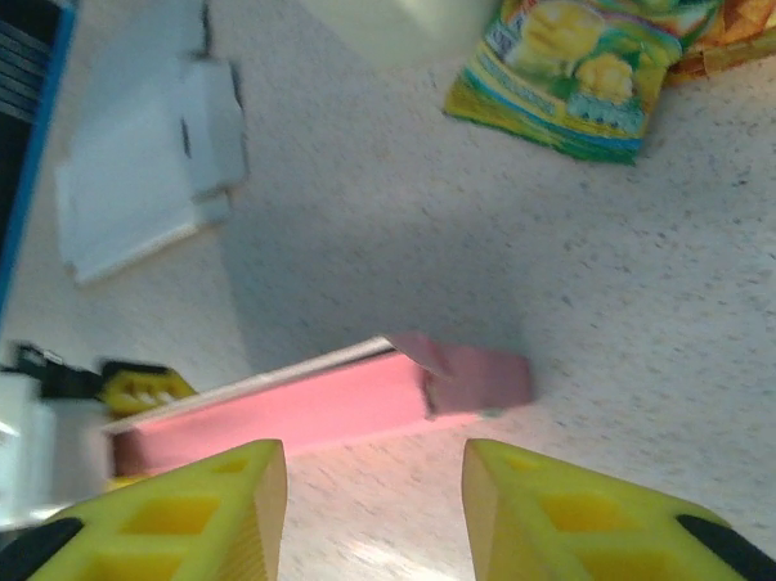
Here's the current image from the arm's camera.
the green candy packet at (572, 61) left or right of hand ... right
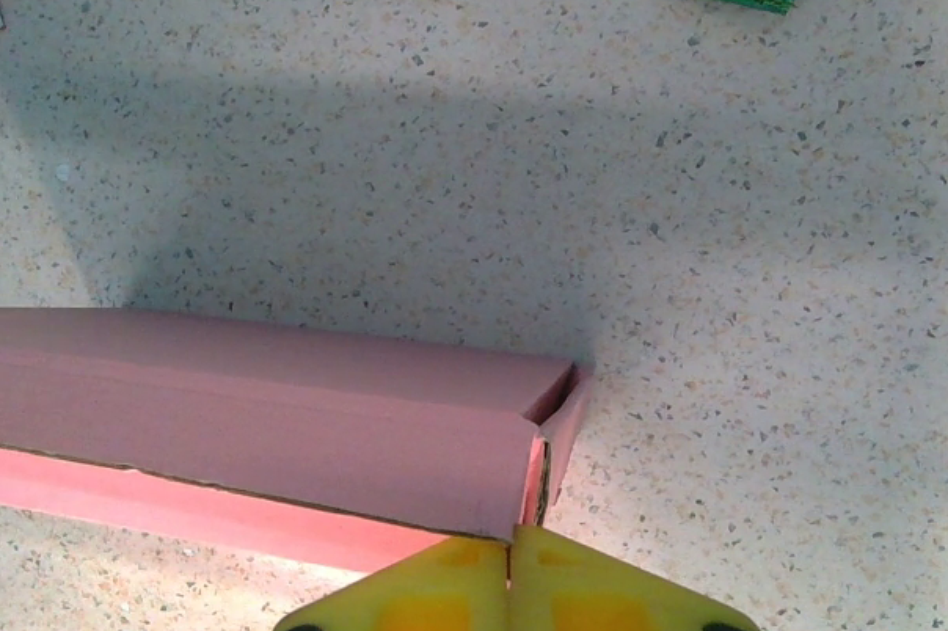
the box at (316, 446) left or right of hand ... left
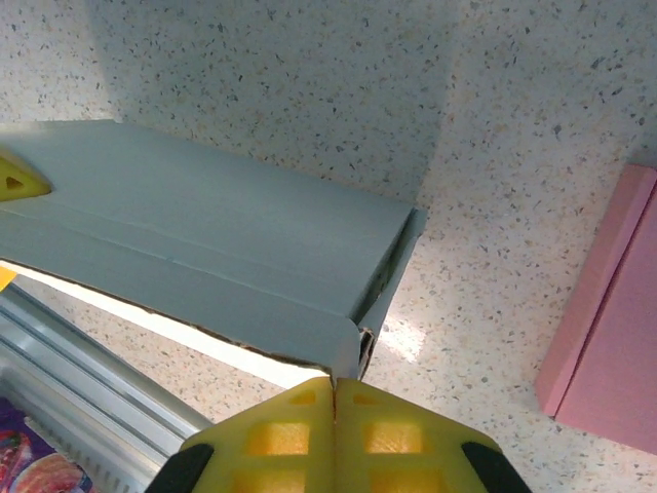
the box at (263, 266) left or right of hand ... left
